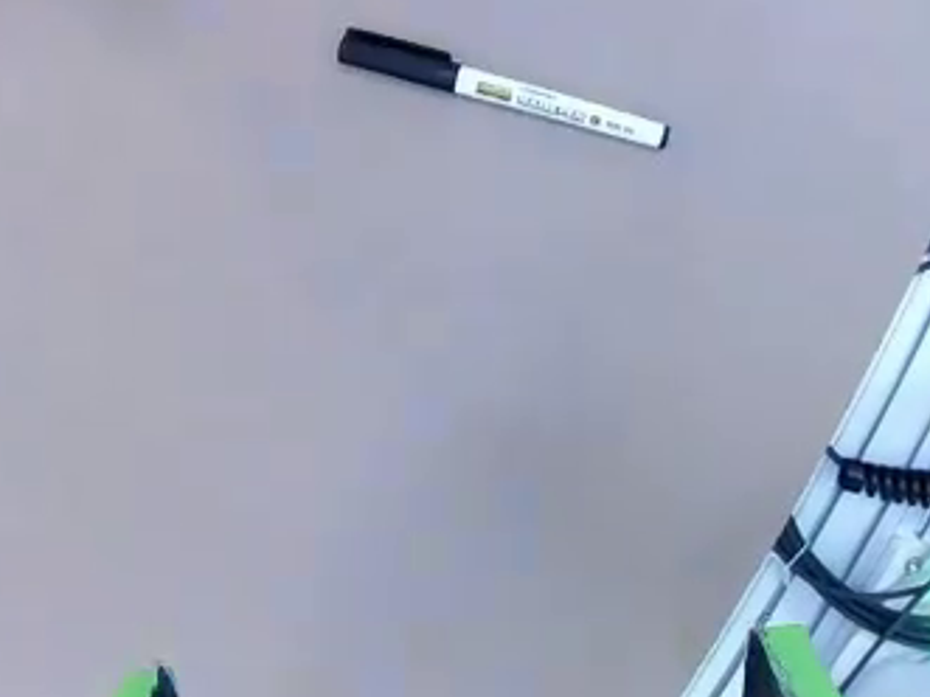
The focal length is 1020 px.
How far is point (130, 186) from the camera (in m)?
0.429
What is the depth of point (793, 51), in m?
0.384
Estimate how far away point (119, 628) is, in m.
0.451
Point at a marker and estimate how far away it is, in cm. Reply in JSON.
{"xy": [394, 57], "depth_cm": 39.9}
